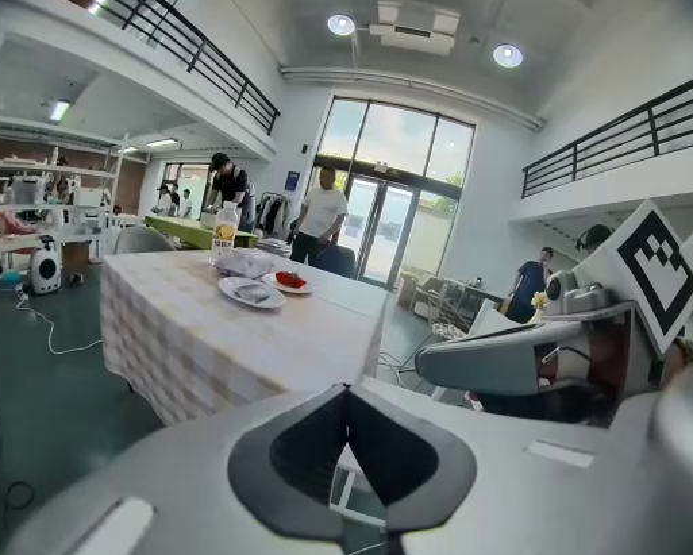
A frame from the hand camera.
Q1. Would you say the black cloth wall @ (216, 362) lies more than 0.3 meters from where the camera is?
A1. I can't see the black cloth wall here.

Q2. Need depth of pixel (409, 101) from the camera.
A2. 3.81 meters

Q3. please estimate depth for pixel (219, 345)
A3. 0.24 meters

